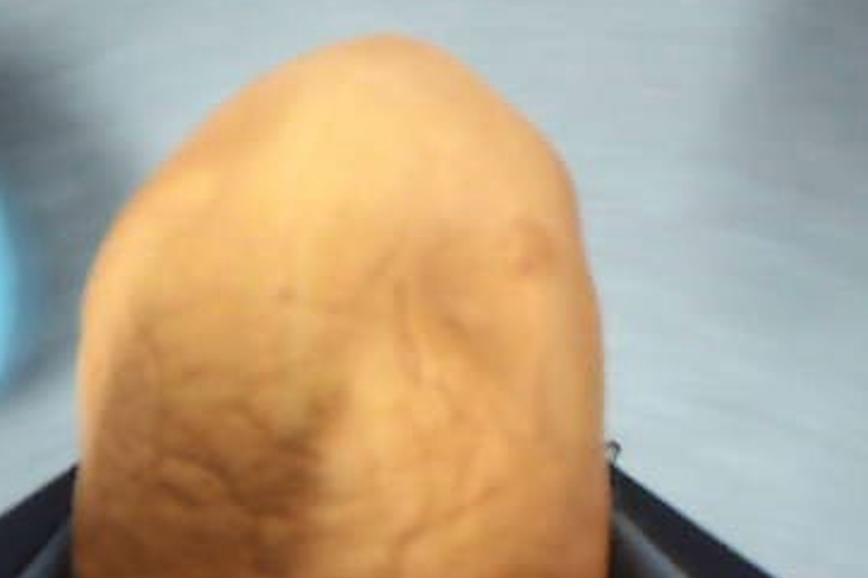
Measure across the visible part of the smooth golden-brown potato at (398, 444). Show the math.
Actual size ≈ 4.7 cm
Endpoints: (85, 444), (600, 444)
Apparent size = 600 - 85 = 515 px
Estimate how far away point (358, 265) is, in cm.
9.0
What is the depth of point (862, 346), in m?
0.304
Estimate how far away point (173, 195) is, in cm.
9.8
